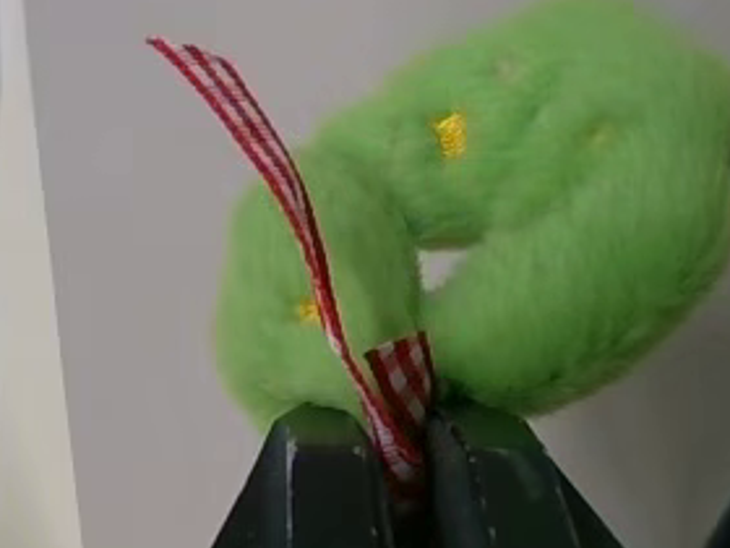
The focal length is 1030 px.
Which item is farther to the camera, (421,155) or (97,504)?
(97,504)

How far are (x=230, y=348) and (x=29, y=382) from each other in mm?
414

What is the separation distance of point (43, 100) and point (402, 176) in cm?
39.0

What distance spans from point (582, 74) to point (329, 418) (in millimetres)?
41

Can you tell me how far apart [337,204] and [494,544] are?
43mm

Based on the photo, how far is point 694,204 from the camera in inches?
3.66

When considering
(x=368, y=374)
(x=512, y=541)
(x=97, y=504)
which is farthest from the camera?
(x=97, y=504)

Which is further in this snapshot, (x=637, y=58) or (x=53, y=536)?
(x=53, y=536)

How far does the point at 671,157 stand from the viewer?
0.307 ft

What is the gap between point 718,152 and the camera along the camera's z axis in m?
0.095

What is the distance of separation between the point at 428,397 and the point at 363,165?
0.092 feet

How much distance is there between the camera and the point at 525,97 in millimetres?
102

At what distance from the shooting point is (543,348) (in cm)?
9.3

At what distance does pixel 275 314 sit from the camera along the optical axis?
0.330 ft

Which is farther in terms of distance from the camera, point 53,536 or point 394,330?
point 53,536

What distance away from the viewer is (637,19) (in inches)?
4.03

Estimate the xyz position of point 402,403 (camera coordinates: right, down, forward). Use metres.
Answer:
(0.003, 0.011, 0.090)

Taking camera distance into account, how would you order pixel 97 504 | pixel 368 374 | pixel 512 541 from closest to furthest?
1. pixel 512 541
2. pixel 368 374
3. pixel 97 504

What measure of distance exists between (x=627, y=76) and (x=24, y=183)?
1.439 feet

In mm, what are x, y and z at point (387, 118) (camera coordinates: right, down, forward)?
(2, -16, 110)

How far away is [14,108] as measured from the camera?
0.504 metres

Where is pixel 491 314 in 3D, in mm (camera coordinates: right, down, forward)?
(11, 4, 94)

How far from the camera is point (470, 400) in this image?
0.093 meters
